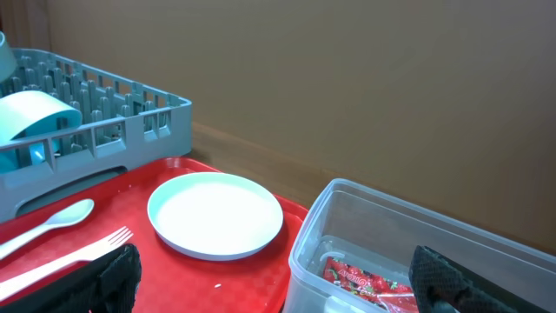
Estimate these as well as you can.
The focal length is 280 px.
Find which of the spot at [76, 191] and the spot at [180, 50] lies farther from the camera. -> I think the spot at [180, 50].
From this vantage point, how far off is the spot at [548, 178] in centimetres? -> It's 46.7 centimetres away.
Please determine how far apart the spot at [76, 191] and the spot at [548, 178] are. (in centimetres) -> About 72.9 centimetres.
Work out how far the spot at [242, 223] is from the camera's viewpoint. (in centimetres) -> Approximately 40.0 centimetres.
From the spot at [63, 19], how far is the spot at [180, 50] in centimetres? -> Just about 43.3 centimetres.
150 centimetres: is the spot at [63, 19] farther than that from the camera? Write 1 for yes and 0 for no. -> 0
